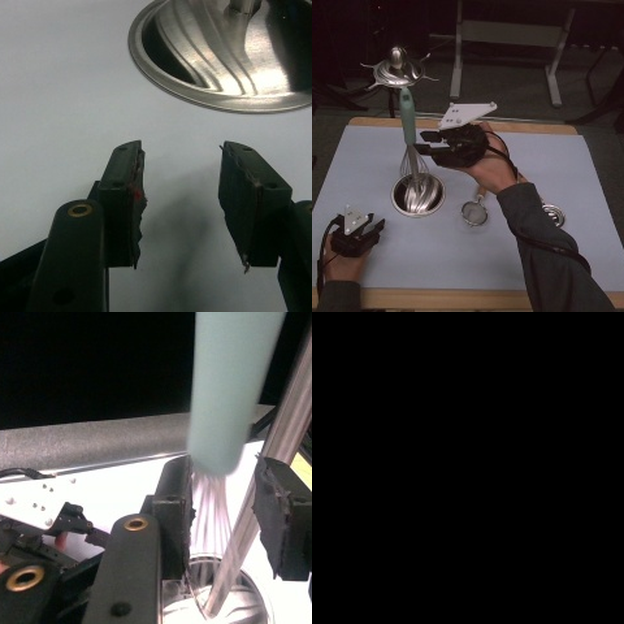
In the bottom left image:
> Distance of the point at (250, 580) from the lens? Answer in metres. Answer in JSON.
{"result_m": 0.345}
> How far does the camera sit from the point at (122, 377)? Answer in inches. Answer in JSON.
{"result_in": 49.0}
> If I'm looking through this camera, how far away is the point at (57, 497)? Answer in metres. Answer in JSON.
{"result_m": 0.276}
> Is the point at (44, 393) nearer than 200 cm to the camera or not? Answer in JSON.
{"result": true}
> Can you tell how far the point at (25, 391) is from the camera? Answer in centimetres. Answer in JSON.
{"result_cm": 117.7}
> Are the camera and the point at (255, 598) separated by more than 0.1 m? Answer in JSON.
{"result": true}
